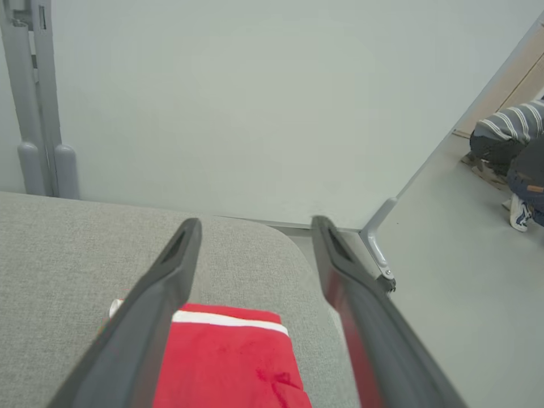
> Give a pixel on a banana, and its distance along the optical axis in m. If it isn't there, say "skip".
skip
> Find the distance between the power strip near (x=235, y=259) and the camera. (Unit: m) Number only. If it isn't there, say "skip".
skip
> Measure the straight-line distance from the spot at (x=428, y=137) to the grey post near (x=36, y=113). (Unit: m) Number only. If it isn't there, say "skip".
0.969
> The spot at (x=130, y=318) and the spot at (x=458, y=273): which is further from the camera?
spot at (x=458, y=273)
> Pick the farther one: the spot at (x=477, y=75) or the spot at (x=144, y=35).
spot at (x=477, y=75)
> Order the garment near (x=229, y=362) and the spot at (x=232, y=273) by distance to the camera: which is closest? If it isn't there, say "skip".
garment near (x=229, y=362)
